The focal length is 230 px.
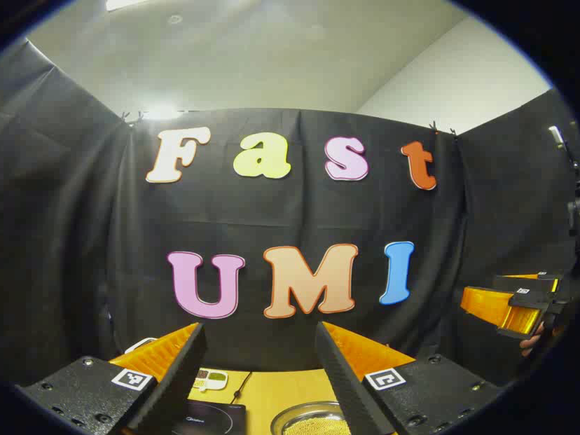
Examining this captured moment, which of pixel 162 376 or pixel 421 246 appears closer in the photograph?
pixel 162 376

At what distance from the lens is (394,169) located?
87.9 centimetres

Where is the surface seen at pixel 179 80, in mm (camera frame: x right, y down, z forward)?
(-1014, -1546, 1596)

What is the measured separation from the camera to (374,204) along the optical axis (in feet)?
2.780

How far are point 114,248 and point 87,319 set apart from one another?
398 millimetres

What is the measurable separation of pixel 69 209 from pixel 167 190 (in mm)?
434

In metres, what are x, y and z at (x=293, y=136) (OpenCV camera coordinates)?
(0.021, -0.389, 0.892)

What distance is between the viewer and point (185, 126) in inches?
35.15

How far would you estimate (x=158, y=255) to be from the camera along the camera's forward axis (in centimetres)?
76.0

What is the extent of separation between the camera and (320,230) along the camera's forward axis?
0.817 m

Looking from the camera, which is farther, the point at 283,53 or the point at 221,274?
the point at 283,53

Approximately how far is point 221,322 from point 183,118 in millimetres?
1059

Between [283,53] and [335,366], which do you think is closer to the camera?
[335,366]

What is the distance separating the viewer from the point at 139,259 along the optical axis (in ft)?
2.454

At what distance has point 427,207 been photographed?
87.3 cm

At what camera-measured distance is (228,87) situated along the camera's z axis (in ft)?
5.999

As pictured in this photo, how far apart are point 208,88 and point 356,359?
2.461 meters
